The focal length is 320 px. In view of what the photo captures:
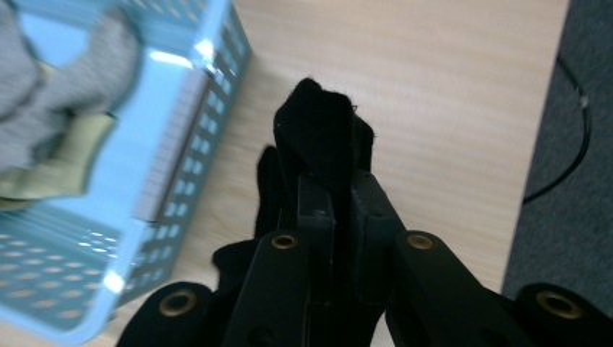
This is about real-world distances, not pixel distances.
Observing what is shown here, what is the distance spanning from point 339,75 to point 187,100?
12.2 centimetres

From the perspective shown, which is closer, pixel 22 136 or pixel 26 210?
pixel 22 136

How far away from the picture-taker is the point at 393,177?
0.224 metres

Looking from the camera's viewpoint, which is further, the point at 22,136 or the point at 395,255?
the point at 22,136

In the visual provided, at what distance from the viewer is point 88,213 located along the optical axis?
0.782ft

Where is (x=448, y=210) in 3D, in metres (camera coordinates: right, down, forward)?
(0.099, 0.026, 0.217)

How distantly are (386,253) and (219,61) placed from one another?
0.164 m

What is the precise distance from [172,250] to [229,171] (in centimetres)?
6.8

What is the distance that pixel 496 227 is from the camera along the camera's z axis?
213 mm

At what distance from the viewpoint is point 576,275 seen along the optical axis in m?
0.776

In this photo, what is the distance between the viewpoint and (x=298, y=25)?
24.4cm

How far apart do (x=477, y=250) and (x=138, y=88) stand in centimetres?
27.9

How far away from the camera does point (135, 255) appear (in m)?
0.148

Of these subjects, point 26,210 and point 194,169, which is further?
point 26,210

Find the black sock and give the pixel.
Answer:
[323,136]

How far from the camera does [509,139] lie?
0.220 meters

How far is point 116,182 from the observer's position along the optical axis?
239 millimetres

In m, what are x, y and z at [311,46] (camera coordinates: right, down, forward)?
(0.004, -0.097, 0.241)
